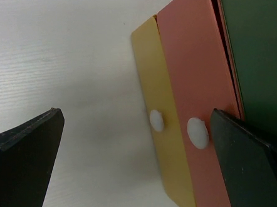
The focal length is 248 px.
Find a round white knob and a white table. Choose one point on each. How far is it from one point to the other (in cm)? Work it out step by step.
Round white knob: at (156, 119), depth ≈ 22.9 cm
White table: at (49, 6), depth ≈ 24.3 cm
Offset across the image ≈ 15.1 cm
Depth offset = 24.3 - 22.9 = 1.4 cm
Distance = √(offset across the image² + depth offset²) = √(15.1² + 1.4²) = 15.2 cm
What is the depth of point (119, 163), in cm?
25.9
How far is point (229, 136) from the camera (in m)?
0.117
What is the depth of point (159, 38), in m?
0.202
